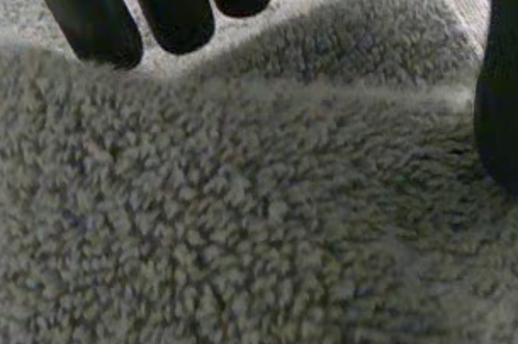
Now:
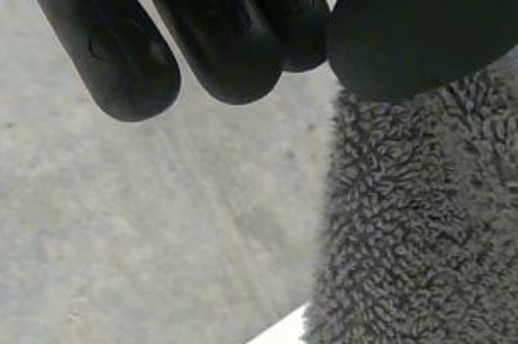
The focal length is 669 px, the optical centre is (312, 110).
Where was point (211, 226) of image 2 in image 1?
out of view
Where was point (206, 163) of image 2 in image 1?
out of view
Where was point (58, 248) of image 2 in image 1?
out of view
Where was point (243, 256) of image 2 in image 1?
out of view
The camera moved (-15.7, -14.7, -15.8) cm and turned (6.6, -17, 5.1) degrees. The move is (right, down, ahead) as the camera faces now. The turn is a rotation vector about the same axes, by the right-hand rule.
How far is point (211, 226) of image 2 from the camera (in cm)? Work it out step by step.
Match in image 1: out of view, so can't triangulate
Depth ≈ 70.2 cm
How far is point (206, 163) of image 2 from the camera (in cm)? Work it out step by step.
Match in image 1: out of view, so can't triangulate
Depth ≈ 70.2 cm
